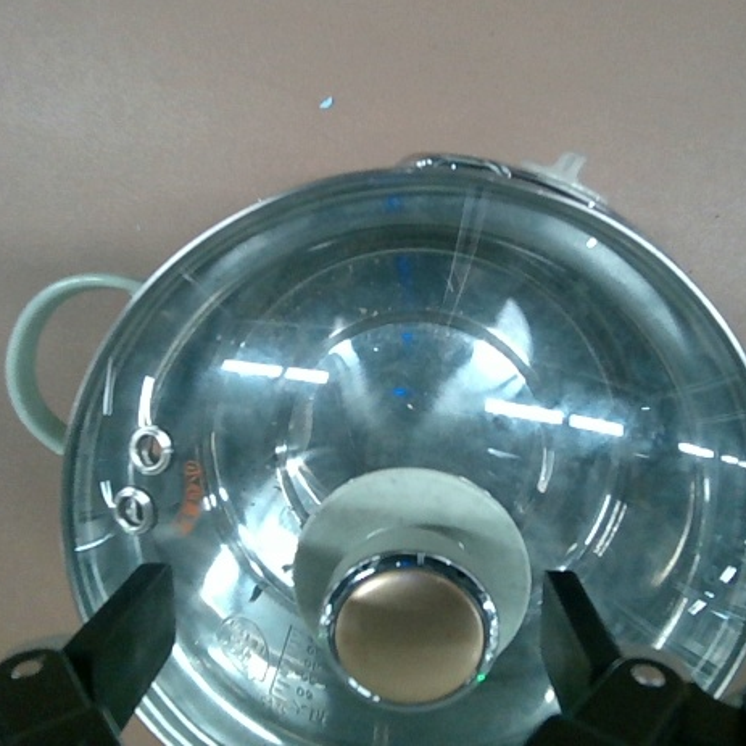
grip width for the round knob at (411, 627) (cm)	4
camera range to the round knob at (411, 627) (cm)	15
